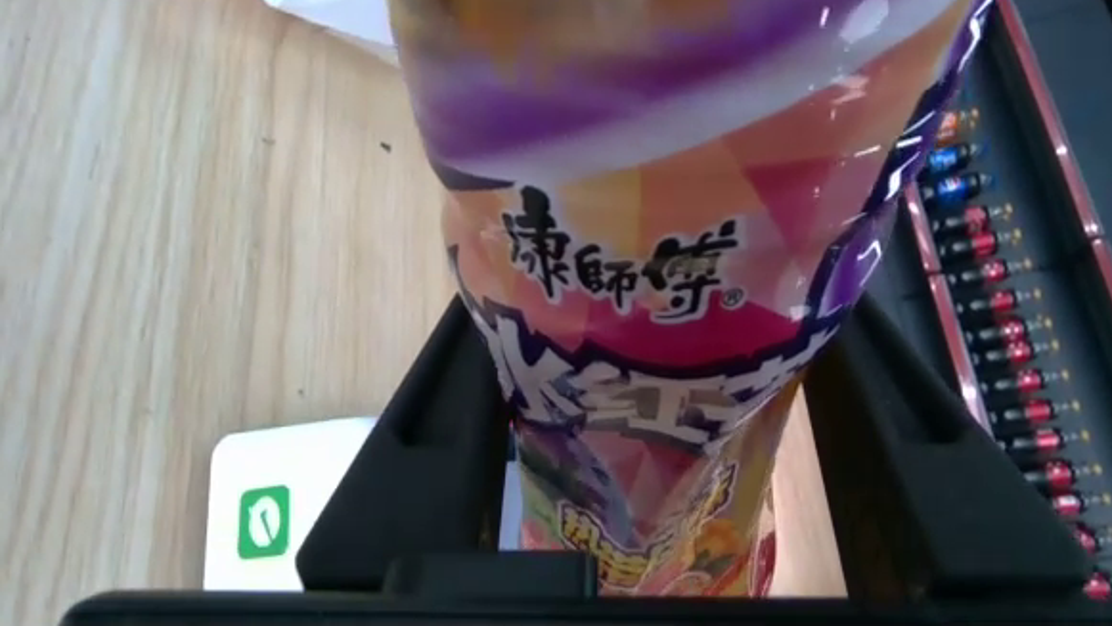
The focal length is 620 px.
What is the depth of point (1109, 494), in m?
1.90
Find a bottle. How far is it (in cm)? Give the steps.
Location: (980, 215)
Endpoints: (933, 229), (1011, 210)
Span in the image = sqrt((1011 - 933)^2 + (229 - 210)^2) = 80 px
Actual span ≈ 26.9 cm
Depth = focal length * actual span / span in the image = 620 * 26.9 / 80 = 208.5 cm
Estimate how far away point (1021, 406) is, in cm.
200.7
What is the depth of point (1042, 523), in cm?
6.9
